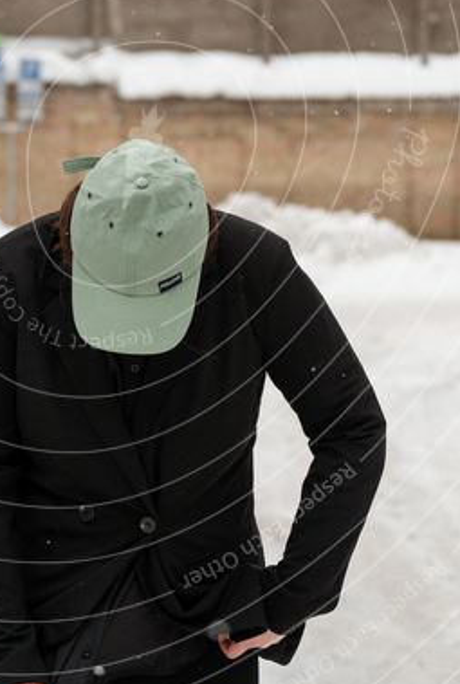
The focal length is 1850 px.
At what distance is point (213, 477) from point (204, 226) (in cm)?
48

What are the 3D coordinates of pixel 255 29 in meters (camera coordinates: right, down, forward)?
(0.42, -5.12, 30.18)

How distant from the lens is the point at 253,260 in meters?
3.43

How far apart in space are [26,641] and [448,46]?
27.4 meters

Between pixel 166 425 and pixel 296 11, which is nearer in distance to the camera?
pixel 166 425

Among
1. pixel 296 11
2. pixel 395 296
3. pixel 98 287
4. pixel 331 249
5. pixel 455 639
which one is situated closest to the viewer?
pixel 98 287

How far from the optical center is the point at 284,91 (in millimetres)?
29999

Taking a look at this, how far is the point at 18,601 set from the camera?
3.39 metres

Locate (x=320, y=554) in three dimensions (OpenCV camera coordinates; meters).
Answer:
(0.17, 0.39, 3.47)

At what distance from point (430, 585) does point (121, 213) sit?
4.49m

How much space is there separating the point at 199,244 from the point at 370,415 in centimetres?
49

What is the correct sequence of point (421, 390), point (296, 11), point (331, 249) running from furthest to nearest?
1. point (296, 11)
2. point (331, 249)
3. point (421, 390)

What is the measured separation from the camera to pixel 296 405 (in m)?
3.50

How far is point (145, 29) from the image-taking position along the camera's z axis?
2931 cm

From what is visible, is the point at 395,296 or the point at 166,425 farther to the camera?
the point at 395,296

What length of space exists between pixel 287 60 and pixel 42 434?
27249 mm

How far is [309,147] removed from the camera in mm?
31396

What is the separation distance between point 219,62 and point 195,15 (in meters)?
0.86

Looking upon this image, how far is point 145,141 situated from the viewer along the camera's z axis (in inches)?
137

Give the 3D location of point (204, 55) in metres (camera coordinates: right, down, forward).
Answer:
(-0.40, -4.64, 29.74)

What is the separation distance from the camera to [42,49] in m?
30.7

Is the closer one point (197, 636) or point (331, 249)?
point (197, 636)

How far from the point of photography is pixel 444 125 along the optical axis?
29.5 m
